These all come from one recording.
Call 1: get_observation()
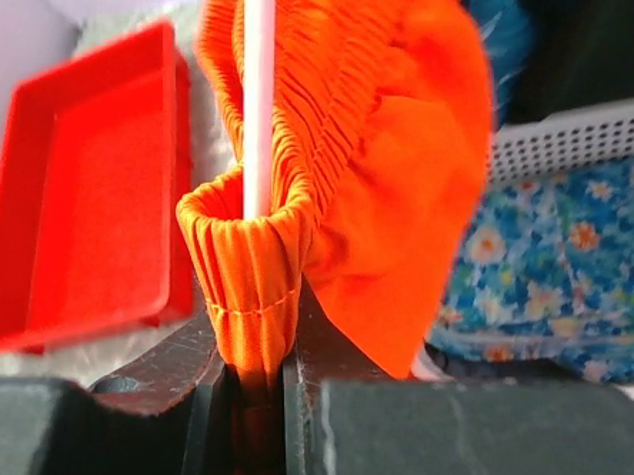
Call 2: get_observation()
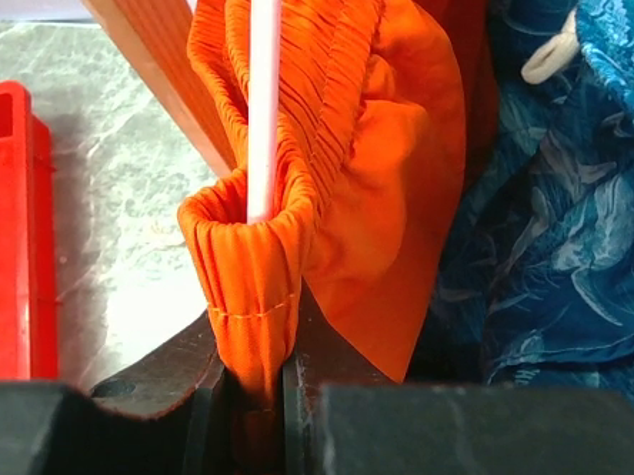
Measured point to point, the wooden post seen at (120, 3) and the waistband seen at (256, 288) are 18.1 cm apart.
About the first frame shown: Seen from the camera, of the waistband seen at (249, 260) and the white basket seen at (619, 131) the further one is the white basket.
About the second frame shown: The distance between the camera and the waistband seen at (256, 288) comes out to 8.5 cm.
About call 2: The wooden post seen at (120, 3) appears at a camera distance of 21.7 cm.
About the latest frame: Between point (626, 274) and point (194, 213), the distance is 20.3 cm.
